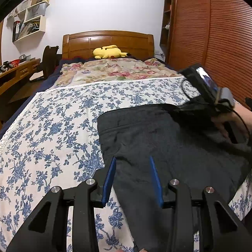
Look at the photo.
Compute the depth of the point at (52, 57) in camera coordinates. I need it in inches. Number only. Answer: 36.7
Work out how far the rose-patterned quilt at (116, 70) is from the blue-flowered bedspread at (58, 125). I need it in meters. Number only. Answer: 0.864
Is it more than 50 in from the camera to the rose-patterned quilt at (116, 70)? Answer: No.
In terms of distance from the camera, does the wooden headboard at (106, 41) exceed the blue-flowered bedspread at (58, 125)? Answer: Yes.
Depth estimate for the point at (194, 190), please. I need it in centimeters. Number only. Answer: 6.4
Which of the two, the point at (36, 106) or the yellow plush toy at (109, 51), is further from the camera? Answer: yellow plush toy at (109, 51)
